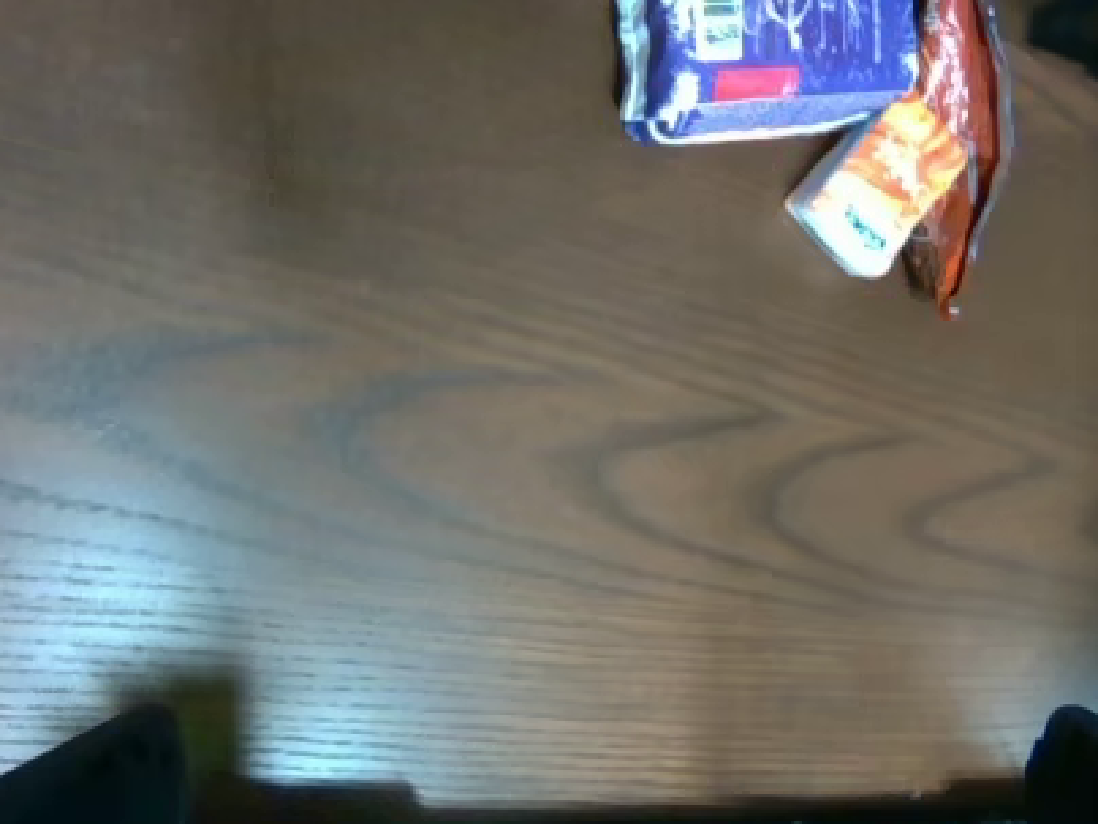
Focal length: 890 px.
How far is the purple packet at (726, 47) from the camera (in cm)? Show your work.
True size ≈ 12.5 cm
Opposite edges: (623, 47), (917, 47)
Size in the image = 917 − 623 = 294 px
Depth = focal length × true size ÷ size in the image = 890 × 12.5 ÷ 294 = 37.8 cm
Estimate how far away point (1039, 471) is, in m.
0.519
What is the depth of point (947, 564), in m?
0.497
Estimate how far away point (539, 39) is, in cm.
36.6
